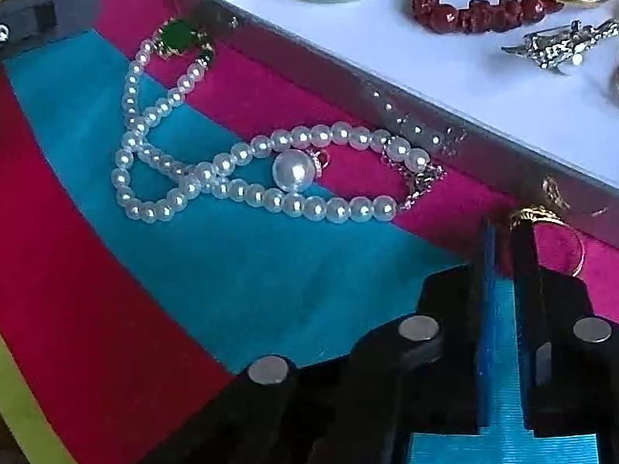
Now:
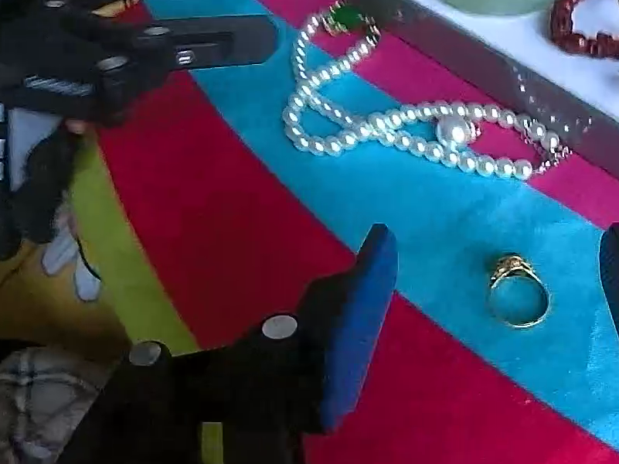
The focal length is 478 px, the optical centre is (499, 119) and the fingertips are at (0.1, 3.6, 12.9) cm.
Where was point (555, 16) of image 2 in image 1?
out of view
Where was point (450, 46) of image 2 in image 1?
[284, 56]
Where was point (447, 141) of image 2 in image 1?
[286, 185]
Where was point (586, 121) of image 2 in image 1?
[458, 128]
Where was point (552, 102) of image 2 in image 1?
[412, 110]
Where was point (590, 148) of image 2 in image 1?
[469, 162]
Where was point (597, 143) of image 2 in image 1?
[477, 155]
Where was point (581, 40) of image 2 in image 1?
[450, 14]
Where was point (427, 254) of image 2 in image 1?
[281, 331]
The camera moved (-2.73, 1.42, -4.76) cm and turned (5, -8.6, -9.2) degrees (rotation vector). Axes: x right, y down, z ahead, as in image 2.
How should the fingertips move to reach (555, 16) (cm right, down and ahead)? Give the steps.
Match in image 1: out of view, so can't triangulate
Estimated depth ≈ 24.9 cm
Right of the camera ≈ 3.0 cm
Down from the camera ≈ -5.5 cm
From the fingertips = (right, down, depth) − fingertips = (3.0, -5.5, 24.9) − (0.1, 3.6, 12.9) = (2.9, -9.1, 12.0) cm
Between the fingers? no
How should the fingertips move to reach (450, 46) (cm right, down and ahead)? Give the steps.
Match in image 1: (284, 56)
Lens distortion: too large to triangulate
Estimated depth ≈ 21.6 cm
Right of the camera = (x − centre x) × depth ÷ focal length = (450 − 499) × 21.6 ÷ 478 = -2.2 cm
Down from the camera = (y − centre y) × depth ÷ focal length = (46 − 119) × 21.6 ÷ 478 = -3.3 cm
From the fingertips = (right, down, depth) − fingertips = (-2.2, -3.3, 21.6) − (0.1, 3.6, 12.9) = (-2.3, -6.9, 8.7) cm
Between the fingers? no
